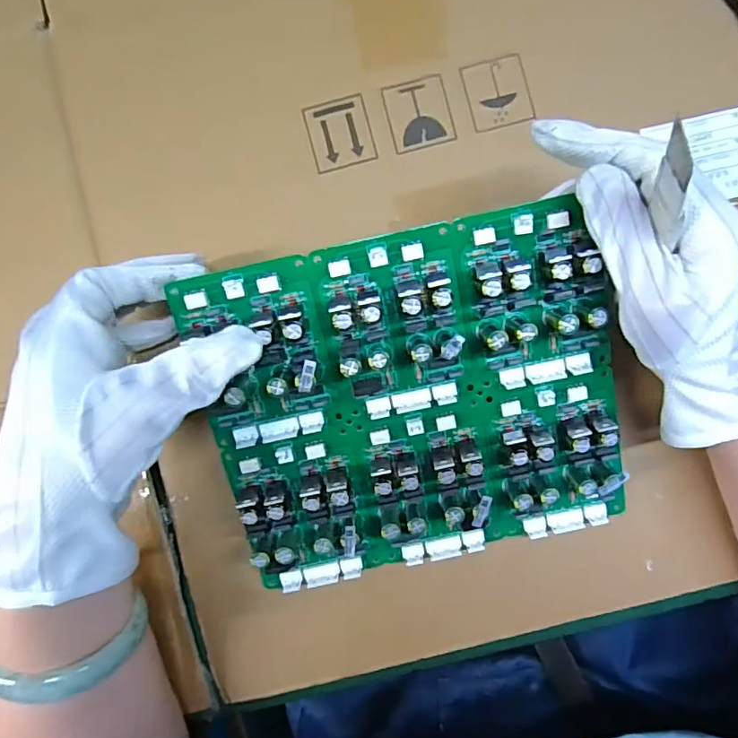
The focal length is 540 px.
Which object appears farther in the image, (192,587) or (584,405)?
(192,587)

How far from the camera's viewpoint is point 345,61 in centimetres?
32.4

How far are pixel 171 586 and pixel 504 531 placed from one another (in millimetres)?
193

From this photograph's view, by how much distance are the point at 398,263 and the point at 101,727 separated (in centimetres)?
26.0

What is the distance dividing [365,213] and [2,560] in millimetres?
237

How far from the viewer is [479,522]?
276mm

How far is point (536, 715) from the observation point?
36.9 cm

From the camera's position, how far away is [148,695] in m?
0.277

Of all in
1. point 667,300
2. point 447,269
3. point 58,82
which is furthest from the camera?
point 58,82

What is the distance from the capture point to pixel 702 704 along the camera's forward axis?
14.75 inches

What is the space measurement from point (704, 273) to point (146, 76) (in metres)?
0.322

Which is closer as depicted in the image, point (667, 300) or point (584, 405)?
point (667, 300)

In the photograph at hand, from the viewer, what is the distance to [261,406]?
282mm

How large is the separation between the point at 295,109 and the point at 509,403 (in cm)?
20.9

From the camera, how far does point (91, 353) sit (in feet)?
0.776

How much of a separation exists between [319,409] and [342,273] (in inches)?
2.76

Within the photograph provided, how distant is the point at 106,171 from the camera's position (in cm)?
33.1

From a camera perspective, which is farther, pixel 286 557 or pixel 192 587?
pixel 192 587

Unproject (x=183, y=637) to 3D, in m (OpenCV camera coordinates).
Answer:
(-0.107, 0.155, 0.314)

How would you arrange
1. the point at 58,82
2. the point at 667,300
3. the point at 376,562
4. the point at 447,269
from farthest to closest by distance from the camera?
1. the point at 58,82
2. the point at 376,562
3. the point at 447,269
4. the point at 667,300

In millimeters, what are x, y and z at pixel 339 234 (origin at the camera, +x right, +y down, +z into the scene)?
(-16, -76, 312)

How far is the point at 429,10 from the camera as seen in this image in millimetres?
322

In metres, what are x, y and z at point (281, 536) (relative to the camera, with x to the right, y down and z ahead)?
(-0.048, 0.092, 0.297)
